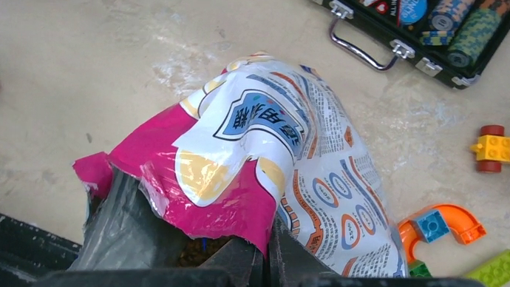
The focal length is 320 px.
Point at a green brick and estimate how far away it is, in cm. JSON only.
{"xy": [497, 272], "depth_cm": 40.9}
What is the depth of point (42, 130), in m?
0.447
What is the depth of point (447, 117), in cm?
44.0
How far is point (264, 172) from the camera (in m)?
0.119
